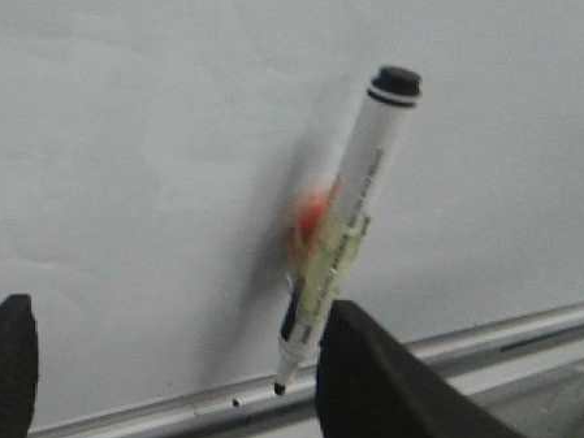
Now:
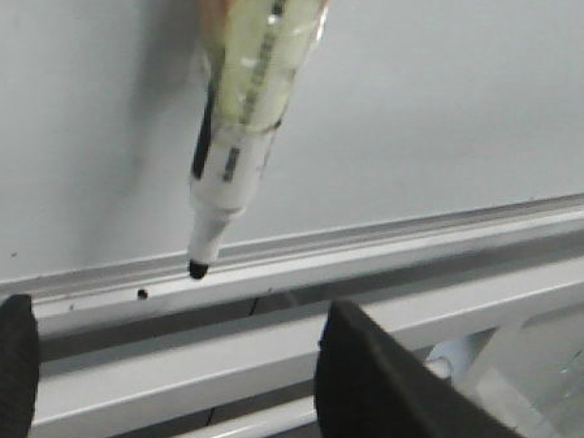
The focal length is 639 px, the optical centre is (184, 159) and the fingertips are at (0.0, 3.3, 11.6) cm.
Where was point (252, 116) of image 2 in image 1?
[319, 311]
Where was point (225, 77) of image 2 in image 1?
[305, 292]
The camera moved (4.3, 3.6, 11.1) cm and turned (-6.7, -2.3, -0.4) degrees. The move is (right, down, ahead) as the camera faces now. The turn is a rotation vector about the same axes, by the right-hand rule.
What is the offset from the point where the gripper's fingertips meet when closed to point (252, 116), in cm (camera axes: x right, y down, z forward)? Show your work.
In image 1: (319, 311)
Lens distortion: small
With the camera's turn undone = (319, 311) rotated by (6.7, 2.3, 0.4) degrees = (342, 236)
Disparity in y = 236 − 116 = 120 px
Pixels from centre = 236 − 159 = 77 px
Depth = (focal length × move down − pixels from centre × move ahead) ÷ disparity = (639 × 3.6 − 77 × 11.1) ÷ 120 = (2300.4 − 854.7) ÷ 120 = 1445.7 ÷ 120 = 12.0 cm
Right of the camera = (x − centre x) × depth ÷ focal length = (252 − 184) × 12.0 ÷ 639 = 1.3 cm
Down from the camera = (y − centre y) × depth ÷ focal length = (116 − 159) × 12.0 ÷ 639 = -0.8 cm
Offset = (right, down, depth) − fingertips = (1.3, -0.8, 12.0) − (0.0, 3.3, 11.6) = (1.3, -4.1, 0.4) cm
Between the fingers? no
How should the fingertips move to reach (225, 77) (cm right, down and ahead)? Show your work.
In image 1: (305, 292)
Lens distortion: small
With the camera's turn undone = (305, 292) rotated by (6.7, 2.3, 0.4) degrees = (329, 217)
Disparity in y = 217 − 77 = 140 px
Pixels from centre = 217 − 159 = 58 px
Depth = (focal length × move down − pixels from centre × move ahead) ÷ disparity = (639 × 3.6 − 58 × 11.1) ÷ 140 = (2300.4 − 643.8) ÷ 140 = 1656.6 ÷ 140 = 11.8 cm
Right of the camera = (x − centre x) × depth ÷ focal length = (225 − 184) × 11.8 ÷ 639 = 0.8 cm
Down from the camera = (y − centre y) × depth ÷ focal length = (77 − 159) × 11.8 ÷ 639 = -1.5 cm
Offset = (right, down, depth) − fingertips = (0.8, -1.5, 11.8) − (0.0, 3.3, 11.6) = (0.8, -4.8, 0.2) cm
Between the fingers? no
